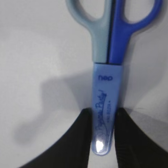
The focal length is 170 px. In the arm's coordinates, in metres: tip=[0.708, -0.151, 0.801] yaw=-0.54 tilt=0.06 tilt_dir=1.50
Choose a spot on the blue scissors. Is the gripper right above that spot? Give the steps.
Blue scissors: pixel (108, 87)
Spot straight below the gripper: (101, 113)
Offset right in the image: about 0.004 m
Offset up in the image: about 0.025 m
Image right, in the arm's axes = (cos(yaw), sin(yaw)) = (cos(-0.54), sin(-0.54)) = (0.858, -0.514)
Image up, in the arm's axes = (-sin(yaw), cos(yaw)) = (0.514, 0.858)
Move = offset right * image right + offset up * image up = 0.004 * (0.858, -0.514) + 0.025 * (0.514, 0.858) = (0.016, 0.019) m
Target = tip + move = (0.708, -0.151) + (0.016, 0.019) = (0.724, -0.132) m
Length of the move = sqrt(0.016^2 + 0.019^2) = 0.025 m
Lined up (within 0.02 m)? 0.025 >= 0.02, so no
